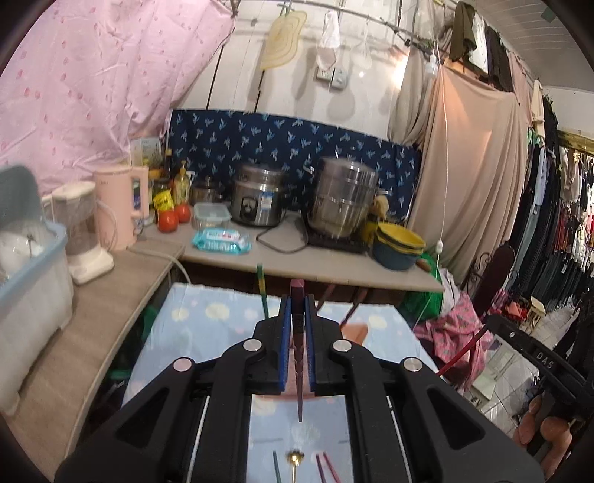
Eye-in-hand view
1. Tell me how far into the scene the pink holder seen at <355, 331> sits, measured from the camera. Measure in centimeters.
About 39.1 centimeters.
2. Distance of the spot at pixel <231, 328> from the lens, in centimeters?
About 47.7 centimeters.
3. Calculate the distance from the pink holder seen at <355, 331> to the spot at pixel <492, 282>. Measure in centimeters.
About 124.9 centimeters.
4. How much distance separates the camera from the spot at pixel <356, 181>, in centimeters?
About 86.2 centimeters.
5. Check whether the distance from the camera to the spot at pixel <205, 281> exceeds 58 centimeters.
Yes.
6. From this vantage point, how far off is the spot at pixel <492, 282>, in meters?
About 1.004 meters.
